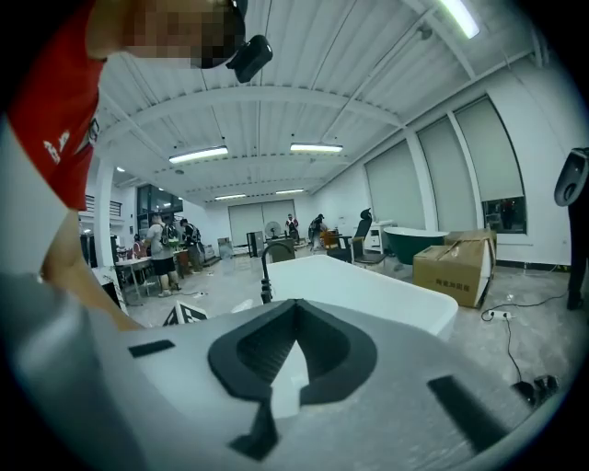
**Question:** Point to any bathtub.
**Answer:** column 368, row 290

**Question:** Where along the depth axis is point column 184, row 176, counting from the camera? (Unit: metres) Leave out the unit.
**Answer:** 3.18

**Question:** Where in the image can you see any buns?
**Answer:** Not visible.

